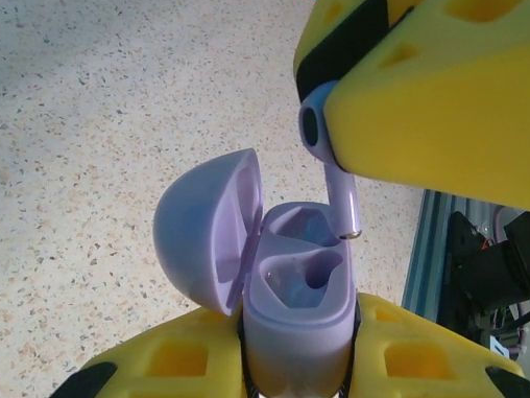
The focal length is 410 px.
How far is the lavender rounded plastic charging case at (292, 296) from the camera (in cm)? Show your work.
Real size: about 4.7 cm
Edge pixels: (190, 170), (348, 365)
Apparent size = sqrt((348 - 190)^2 + (365 - 170)^2) = 251 px
Depth = focal length * real size / apparent size = 410 * 4.7 / 251 = 7.7 cm
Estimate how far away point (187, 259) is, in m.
0.065
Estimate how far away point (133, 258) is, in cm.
24.5
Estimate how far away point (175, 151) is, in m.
0.302
